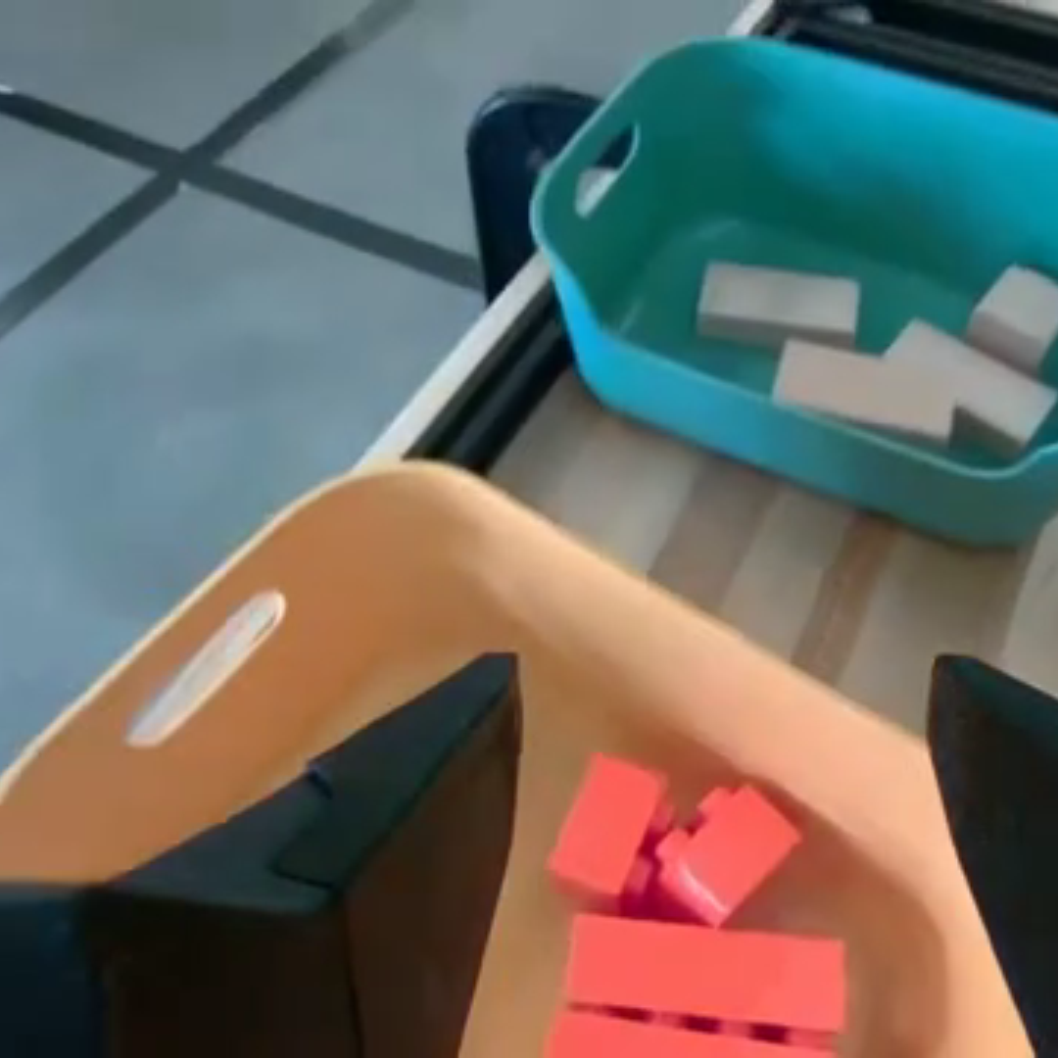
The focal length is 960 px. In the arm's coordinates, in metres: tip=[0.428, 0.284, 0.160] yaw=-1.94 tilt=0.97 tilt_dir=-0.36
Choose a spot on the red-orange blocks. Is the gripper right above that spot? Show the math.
Red-orange blocks: at (695, 900)
Going straight down, the gripper lands at: (709, 968)
Gap right in the image: about -0.003 m
Gap up in the image: about 0.016 m
Image right, in the arm's axes = (cos(yaw), sin(yaw)) = (cos(-1.94), sin(-1.94)) = (-0.361, -0.933)
Image up, in the arm's axes = (-sin(yaw), cos(yaw)) = (0.933, -0.361)
Move = gap right * image right + gap up * image up = -0.003 * (-0.361, -0.933) + 0.016 * (0.933, -0.361) = (0.016, -0.003) m
Goal = tip + move = (0.428, 0.284) + (0.016, -0.003) = (0.444, 0.281) m
Distance to move = sqrt(0.016^2 + (-0.003)^2) = 0.016 m
Lined up (within 0.02 m)? 0.016 < 0.02, so yes
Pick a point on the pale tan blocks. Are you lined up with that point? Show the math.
Pale tan blocks: at (868, 389)
Going straight down, the gripper lands at: (709, 968)
Gap right in the image: about 0.059 m
Gap up in the image: about 0.183 m
Image right, in the arm's axes = (cos(yaw), sin(yaw)) = (cos(-1.94), sin(-1.94)) = (-0.361, -0.933)
Image up, in the arm's axes = (-sin(yaw), cos(yaw)) = (0.933, -0.361)
Move = gap right * image right + gap up * image up = 0.059 * (-0.361, -0.933) + 0.183 * (0.933, -0.361) = (0.149, -0.121) m
Goal = tip + move = (0.428, 0.284) + (0.149, -0.121) = (0.577, 0.163) m
Distance to move = sqrt(0.149^2 + (-0.121)^2) = 0.192 m
Lined up (within 0.02 m)? 0.192 >= 0.02, so no
